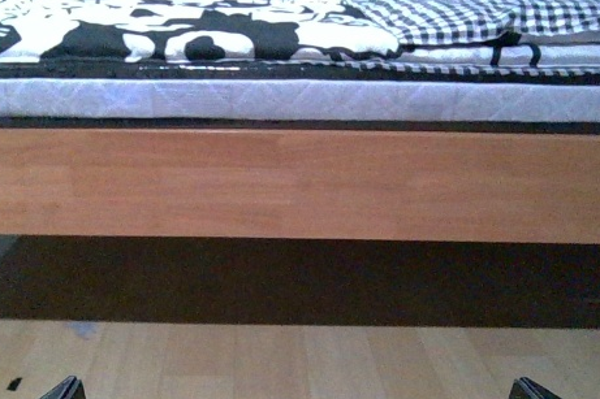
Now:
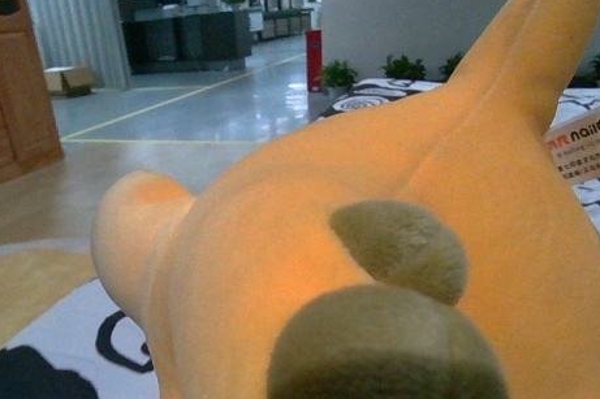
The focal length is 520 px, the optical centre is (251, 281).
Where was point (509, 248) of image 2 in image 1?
out of view
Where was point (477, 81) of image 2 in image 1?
out of view
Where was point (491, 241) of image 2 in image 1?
out of view
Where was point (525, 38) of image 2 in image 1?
out of view
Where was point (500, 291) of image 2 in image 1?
out of view
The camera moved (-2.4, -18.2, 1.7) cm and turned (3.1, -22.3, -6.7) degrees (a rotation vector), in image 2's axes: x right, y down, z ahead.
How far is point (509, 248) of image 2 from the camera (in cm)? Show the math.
Same point in image 1: out of view, so can't triangulate
Estimated depth ≈ 11.4 cm
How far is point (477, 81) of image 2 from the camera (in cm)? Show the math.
Same point in image 1: out of view, so can't triangulate
Estimated depth ≈ 13.8 cm
